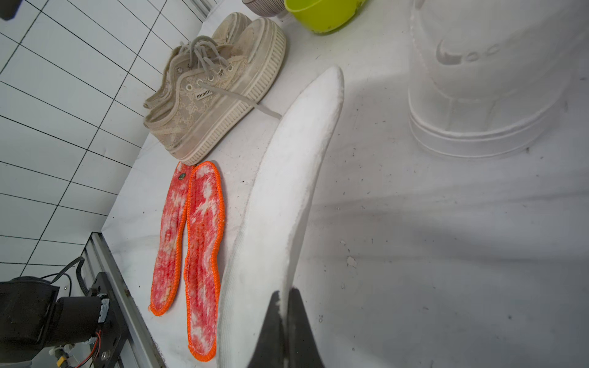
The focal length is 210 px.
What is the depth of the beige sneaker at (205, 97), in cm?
30.6
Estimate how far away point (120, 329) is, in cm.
30.7
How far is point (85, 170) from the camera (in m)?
0.554
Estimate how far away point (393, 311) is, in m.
0.138
